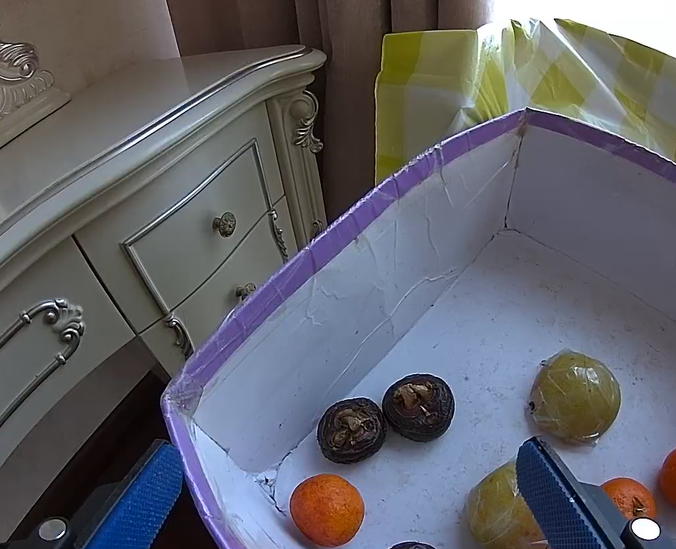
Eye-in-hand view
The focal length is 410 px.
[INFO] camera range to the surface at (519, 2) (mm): 458
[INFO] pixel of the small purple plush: no small purple plush in this image
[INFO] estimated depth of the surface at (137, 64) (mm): 663
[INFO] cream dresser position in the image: (38, 262)
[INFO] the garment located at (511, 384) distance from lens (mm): no garment in view
